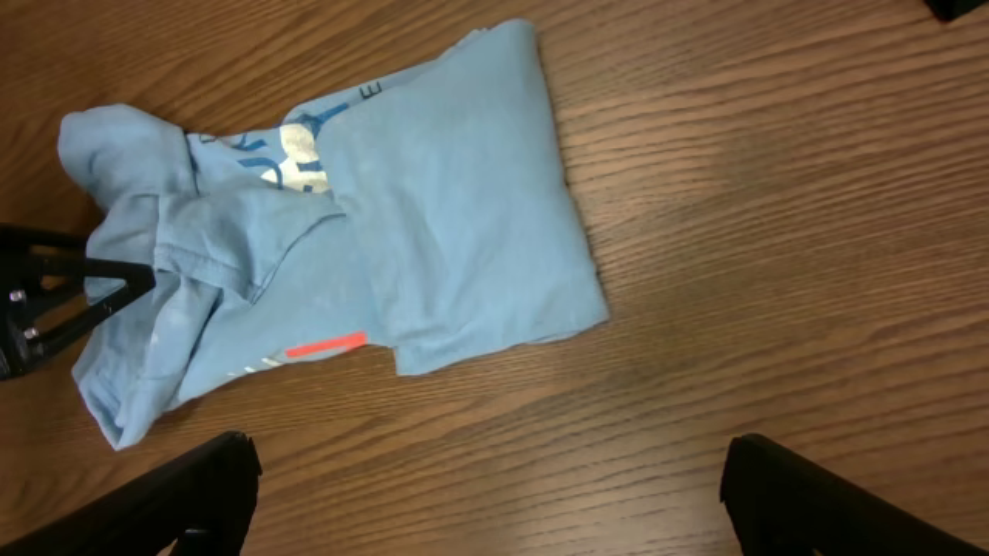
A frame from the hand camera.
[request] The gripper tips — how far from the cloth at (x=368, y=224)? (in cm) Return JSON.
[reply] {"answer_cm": 22.6}
